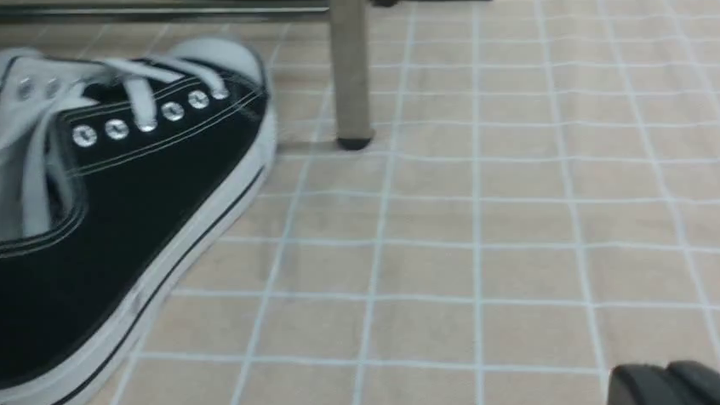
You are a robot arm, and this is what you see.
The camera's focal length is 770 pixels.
The estimated depth of pixel 165,320 from the camera is 347 millimetres.
Measured from the camera, pixel 105,3 is 638 millimetres away.
In camera coordinates, pixel 435,130 has a depth of 473 millimetres.
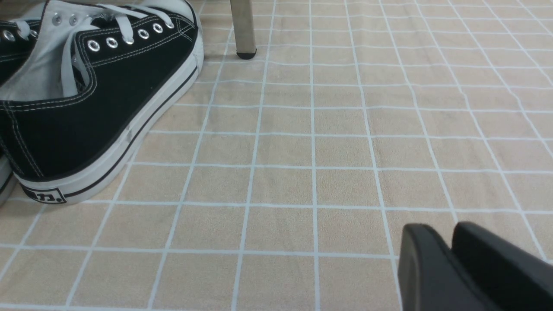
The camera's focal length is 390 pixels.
The estimated depth of pixel 87,25 from the camera is 308 millimetres.
Measured from the camera, pixel 453,212 is 277 millimetres away.
In camera coordinates, pixel 510,221 has a depth of 270 millimetres.
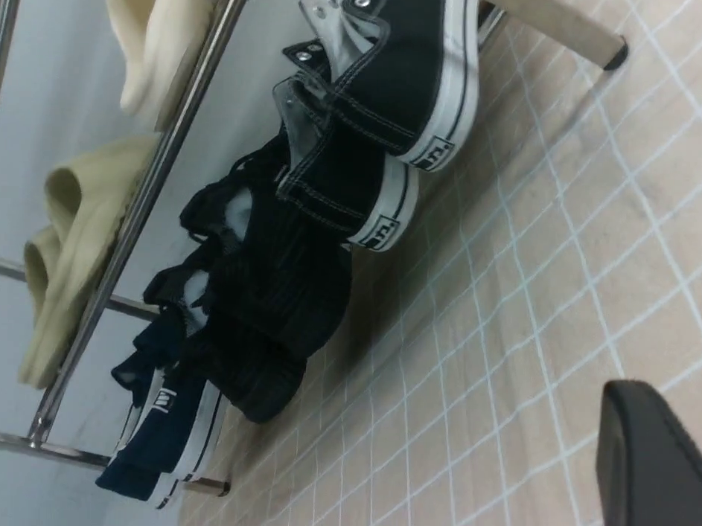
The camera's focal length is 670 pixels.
The estimated depth of pixel 251,236 from the camera is 550 millimetres.
Measured from the camera, pixel 458,355 is 452 millimetres away.
In camera coordinates, pixel 394,232 has a depth of 518 millimetres.
